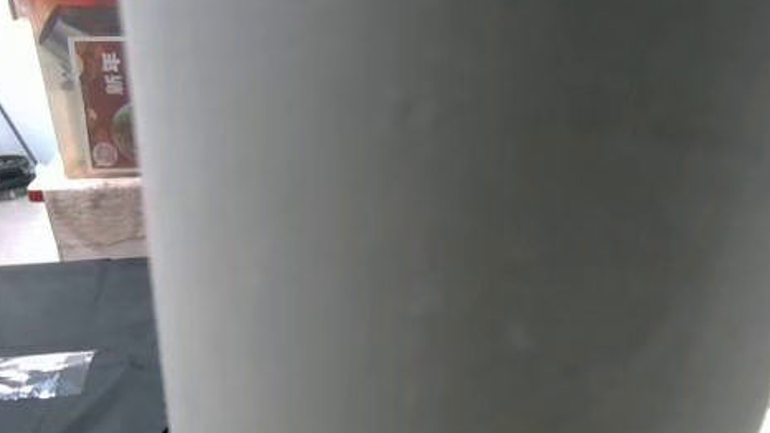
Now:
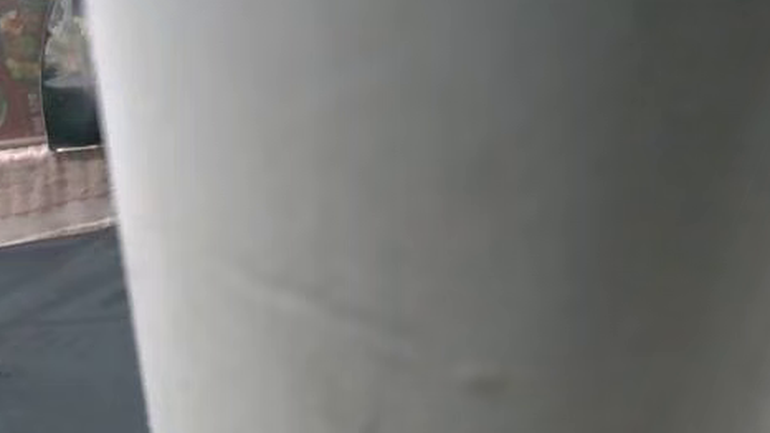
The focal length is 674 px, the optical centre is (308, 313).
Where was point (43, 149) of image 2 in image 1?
hidden
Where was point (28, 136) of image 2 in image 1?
hidden
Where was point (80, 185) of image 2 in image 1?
hidden
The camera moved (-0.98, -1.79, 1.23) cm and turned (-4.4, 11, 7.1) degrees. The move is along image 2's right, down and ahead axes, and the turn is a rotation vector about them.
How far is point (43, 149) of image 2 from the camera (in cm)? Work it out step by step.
Match in image 1: hidden, so can't triangulate
Estimated depth ≈ 89.6 cm
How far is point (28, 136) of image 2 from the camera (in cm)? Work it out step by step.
Match in image 1: hidden, so can't triangulate
Estimated depth ≈ 90.1 cm
